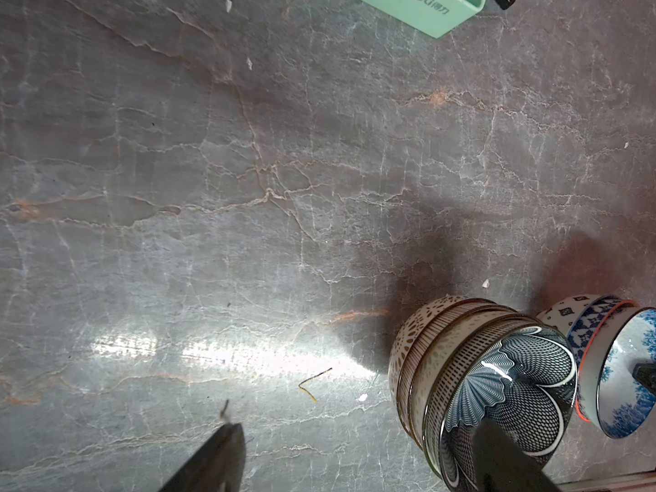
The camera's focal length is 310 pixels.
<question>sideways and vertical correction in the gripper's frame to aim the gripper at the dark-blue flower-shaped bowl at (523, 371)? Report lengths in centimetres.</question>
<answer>12.4 cm to the right, then 8.3 cm down.</answer>
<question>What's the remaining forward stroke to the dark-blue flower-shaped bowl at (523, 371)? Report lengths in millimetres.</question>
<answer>About 108 mm.</answer>
